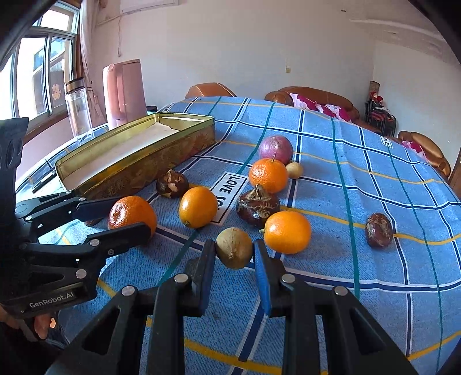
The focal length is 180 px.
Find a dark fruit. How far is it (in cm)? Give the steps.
Pixel: (256, 204)
Endpoints: (244, 220), (269, 193)
Size in pixels = sqrt((269 - 244)^2 + (220 - 193)^2) = 37 px
Physical size: about 3.6 cm
Distance from the camera = focal length * physical size / size in pixels = 180 * 3.6 / 37 = 17.5 cm
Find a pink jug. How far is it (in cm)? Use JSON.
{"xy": [122, 78], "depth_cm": 32.3}
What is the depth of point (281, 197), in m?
0.21
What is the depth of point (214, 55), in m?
1.84
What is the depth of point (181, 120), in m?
0.36
